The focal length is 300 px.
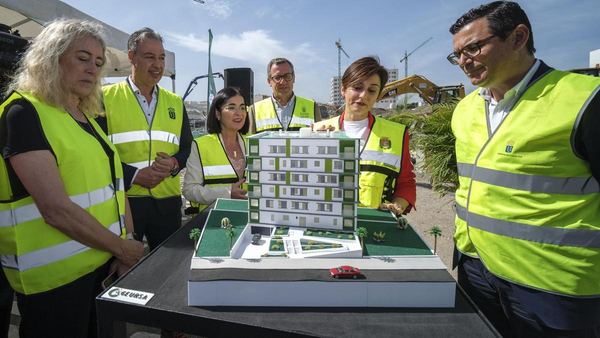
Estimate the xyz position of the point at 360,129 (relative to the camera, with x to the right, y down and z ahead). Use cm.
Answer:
(55, -36, 278)

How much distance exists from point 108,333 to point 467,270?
217cm

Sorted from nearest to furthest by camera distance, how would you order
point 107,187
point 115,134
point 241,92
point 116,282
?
point 116,282, point 107,187, point 115,134, point 241,92

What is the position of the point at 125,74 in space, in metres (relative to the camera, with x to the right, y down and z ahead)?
(-5.78, -3.13, 10.04)

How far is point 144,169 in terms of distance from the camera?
9.18 feet

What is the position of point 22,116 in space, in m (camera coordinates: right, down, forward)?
(-1.45, -0.27, 1.59)

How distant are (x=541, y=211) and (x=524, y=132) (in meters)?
0.44

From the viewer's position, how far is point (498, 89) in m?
1.94

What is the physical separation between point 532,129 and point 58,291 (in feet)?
9.17

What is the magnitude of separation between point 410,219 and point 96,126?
6504 mm

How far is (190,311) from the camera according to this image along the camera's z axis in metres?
1.37

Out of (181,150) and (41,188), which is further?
(181,150)

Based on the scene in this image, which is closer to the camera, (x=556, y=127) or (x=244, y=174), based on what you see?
(x=556, y=127)

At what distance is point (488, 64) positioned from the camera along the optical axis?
72.1 inches

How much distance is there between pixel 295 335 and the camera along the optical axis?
4.13 ft

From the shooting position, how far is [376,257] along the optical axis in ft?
5.35

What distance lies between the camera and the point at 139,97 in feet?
9.94

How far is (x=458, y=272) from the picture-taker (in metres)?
2.26

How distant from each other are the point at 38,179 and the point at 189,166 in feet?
5.25

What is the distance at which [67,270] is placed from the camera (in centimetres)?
174

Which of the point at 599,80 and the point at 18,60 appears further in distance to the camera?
the point at 18,60

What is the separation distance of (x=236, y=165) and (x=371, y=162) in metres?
1.49

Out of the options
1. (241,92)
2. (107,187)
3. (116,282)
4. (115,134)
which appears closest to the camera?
(116,282)
